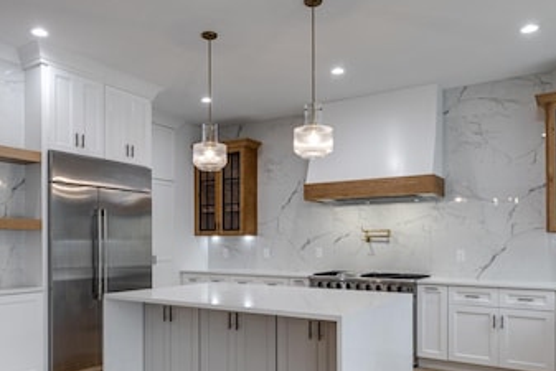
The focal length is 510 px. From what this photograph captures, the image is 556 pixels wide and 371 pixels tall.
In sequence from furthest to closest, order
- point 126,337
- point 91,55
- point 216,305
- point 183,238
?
1. point 183,238
2. point 91,55
3. point 126,337
4. point 216,305

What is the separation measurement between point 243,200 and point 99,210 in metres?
2.21

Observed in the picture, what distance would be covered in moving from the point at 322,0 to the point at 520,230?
300 centimetres

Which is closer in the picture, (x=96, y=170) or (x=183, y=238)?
(x=96, y=170)

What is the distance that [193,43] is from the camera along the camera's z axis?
417cm

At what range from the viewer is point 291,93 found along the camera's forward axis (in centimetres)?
553

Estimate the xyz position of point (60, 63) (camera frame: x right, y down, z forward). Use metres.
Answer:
(-1.85, -1.02, 4.34)

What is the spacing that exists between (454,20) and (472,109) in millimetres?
1659

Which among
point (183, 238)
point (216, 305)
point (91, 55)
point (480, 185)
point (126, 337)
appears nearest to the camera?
point (216, 305)

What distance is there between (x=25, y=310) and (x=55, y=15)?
2242 millimetres

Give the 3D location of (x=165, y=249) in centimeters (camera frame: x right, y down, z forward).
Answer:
(-142, 82, 626)

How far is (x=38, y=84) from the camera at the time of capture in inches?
167

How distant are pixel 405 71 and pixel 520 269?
2169 millimetres

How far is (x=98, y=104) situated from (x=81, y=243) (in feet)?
4.21

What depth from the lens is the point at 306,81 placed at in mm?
5137

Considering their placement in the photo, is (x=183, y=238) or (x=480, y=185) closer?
(x=480, y=185)

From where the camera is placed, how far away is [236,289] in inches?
151

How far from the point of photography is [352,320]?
260cm

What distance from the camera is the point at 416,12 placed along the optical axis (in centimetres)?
369

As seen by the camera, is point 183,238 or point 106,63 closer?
point 106,63

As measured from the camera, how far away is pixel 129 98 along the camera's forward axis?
5037 mm

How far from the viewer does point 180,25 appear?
12.5ft

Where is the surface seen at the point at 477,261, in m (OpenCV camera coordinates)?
(1.98, 0.77, 5.13)
